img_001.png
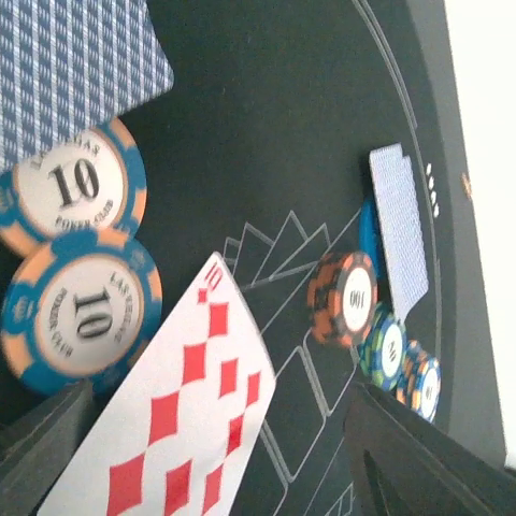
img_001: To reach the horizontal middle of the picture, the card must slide right.
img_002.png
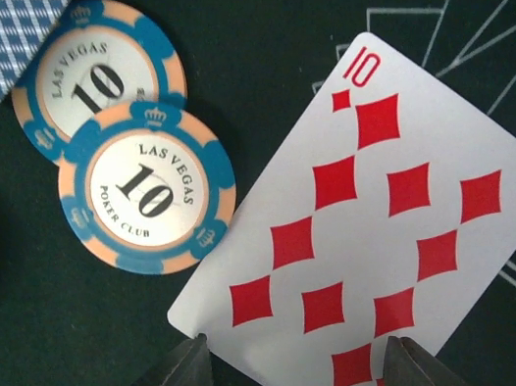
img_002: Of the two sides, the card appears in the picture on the right.
